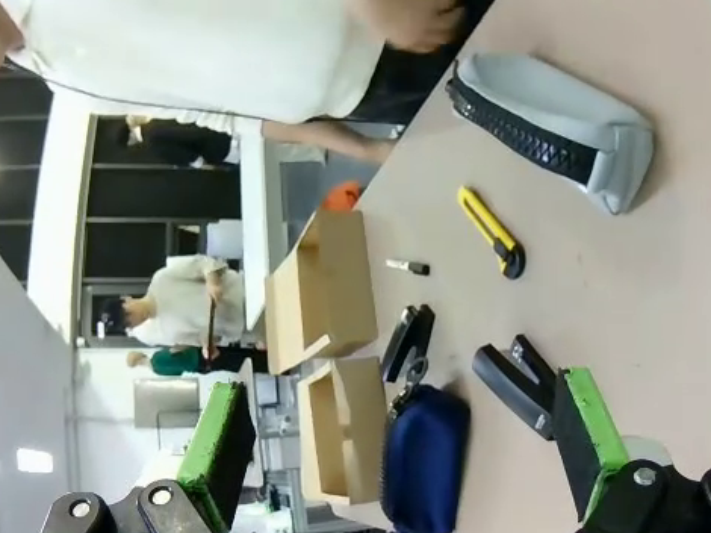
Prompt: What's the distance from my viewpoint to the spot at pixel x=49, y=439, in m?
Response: 4.37 meters

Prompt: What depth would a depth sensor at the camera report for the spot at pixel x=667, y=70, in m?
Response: 0.35 meters

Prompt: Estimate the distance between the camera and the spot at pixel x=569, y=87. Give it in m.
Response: 0.41 meters

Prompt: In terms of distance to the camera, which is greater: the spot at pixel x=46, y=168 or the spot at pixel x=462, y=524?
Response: the spot at pixel x=46, y=168

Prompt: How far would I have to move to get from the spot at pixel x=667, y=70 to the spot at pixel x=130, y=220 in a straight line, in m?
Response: 6.47 meters

